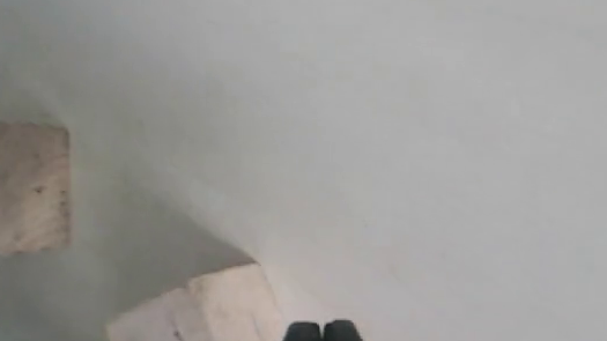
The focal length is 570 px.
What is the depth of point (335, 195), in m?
0.186
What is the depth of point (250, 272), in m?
0.193
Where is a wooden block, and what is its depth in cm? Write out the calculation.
Position in the image: (7, 169)
Edges: (8, 124), (8, 253)
Size in the image = 253 - 124 = 129 px
Real size ≈ 4.9 cm
Depth = focal length · real size / size in the image = 570 · 4.9 / 129 = 21.7 cm
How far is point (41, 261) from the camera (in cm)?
25.4
